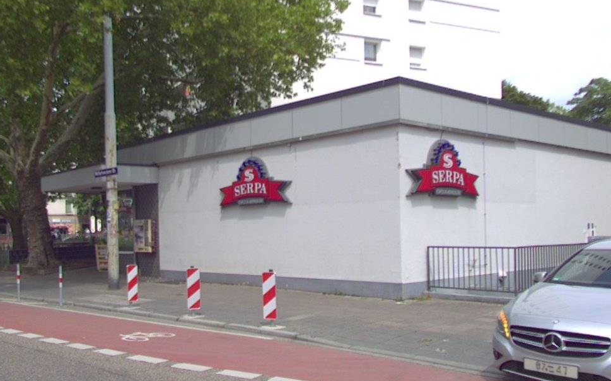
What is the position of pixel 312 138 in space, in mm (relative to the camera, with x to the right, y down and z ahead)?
(126, -1176, 14898)

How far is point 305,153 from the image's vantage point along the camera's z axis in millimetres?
15012

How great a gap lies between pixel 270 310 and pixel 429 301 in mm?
3599

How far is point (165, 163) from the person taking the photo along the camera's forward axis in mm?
19164

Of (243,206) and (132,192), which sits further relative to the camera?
(132,192)

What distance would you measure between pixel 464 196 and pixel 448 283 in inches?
81.5

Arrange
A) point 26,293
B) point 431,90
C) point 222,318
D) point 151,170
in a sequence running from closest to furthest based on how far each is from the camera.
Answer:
point 222,318, point 431,90, point 26,293, point 151,170

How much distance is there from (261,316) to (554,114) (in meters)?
11.3

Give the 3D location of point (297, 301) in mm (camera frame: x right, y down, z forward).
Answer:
(-168, 2169, 12555)

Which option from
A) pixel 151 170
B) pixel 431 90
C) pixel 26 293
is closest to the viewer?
pixel 431 90

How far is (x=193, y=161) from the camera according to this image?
1809 cm

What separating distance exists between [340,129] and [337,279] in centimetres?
325

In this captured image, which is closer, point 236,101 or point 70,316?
point 70,316

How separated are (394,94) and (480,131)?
10.9 ft

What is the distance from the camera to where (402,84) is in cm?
1320

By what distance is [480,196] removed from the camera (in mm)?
15339

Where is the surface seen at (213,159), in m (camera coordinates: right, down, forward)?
(-2.58, -0.87, 17.48)

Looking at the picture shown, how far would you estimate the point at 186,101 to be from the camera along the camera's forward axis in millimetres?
24511

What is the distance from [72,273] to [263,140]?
9.81 meters

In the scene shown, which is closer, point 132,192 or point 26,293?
point 26,293

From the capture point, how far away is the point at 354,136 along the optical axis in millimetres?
14010

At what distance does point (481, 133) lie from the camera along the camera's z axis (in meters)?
15.5

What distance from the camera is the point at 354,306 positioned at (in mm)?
11693
